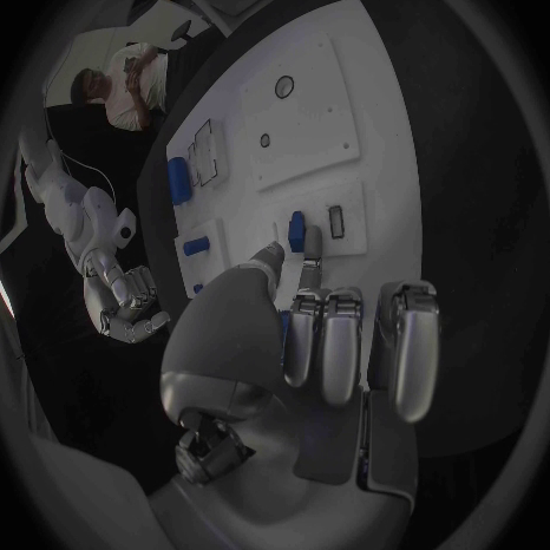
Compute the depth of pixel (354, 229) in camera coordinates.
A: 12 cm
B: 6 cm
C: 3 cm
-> A
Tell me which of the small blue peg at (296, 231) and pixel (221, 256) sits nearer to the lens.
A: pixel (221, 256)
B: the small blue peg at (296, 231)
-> B
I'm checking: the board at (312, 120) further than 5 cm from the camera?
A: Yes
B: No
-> A
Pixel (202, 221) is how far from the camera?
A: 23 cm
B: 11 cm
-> A
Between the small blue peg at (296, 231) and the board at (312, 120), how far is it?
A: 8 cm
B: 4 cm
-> A
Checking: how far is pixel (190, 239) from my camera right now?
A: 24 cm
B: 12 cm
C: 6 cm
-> A
